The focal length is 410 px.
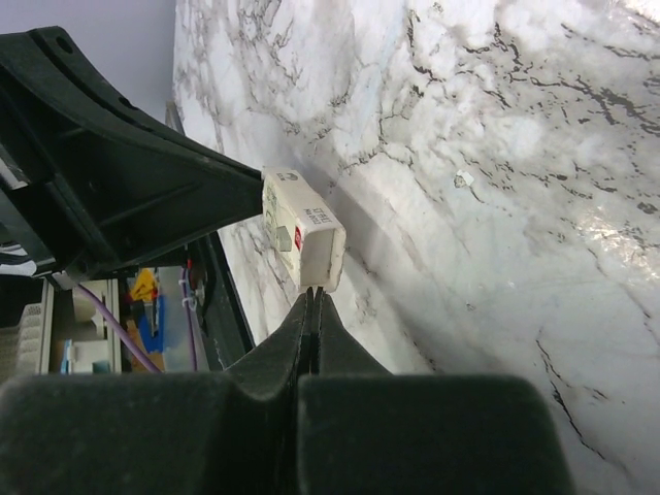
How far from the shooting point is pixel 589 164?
0.090 metres

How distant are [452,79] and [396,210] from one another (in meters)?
0.049

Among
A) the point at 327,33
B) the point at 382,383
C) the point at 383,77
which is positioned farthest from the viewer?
the point at 327,33

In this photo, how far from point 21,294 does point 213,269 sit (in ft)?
8.756

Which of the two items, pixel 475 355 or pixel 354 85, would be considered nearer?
pixel 475 355

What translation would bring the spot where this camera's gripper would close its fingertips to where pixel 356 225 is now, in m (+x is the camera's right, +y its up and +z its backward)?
(0.016, 0.030, -0.028)

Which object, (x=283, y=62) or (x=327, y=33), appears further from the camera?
(x=283, y=62)

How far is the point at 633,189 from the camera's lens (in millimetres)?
82

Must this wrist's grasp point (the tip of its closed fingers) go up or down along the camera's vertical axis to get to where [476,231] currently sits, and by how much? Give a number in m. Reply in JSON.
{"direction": "up", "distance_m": 0.025}

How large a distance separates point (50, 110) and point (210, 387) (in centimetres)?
17.3

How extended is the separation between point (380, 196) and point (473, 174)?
0.155 ft

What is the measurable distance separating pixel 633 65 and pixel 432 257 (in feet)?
0.241

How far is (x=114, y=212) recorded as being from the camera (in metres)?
0.181

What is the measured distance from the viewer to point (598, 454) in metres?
0.092

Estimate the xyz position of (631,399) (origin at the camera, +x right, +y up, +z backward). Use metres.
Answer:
(0.064, -0.032, -0.085)

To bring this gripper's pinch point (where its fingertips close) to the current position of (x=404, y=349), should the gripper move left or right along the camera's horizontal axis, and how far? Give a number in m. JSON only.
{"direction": "right", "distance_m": 0.033}

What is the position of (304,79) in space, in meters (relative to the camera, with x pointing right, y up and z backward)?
(-0.015, 0.090, -0.214)

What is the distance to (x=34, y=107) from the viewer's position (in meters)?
0.157

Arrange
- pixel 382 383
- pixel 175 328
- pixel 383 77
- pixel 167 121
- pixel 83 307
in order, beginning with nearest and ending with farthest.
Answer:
pixel 382 383
pixel 383 77
pixel 167 121
pixel 175 328
pixel 83 307

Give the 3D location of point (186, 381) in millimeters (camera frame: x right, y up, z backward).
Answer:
(-13, -11, -35)

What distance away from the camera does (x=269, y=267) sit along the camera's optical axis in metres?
0.278

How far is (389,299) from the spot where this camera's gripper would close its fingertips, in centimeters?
3.0

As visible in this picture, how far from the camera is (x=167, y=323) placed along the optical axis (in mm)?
800

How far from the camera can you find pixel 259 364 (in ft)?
0.276

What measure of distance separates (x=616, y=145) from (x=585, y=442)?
6.8cm

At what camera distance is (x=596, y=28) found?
0.087 meters

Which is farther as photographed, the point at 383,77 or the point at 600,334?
the point at 383,77
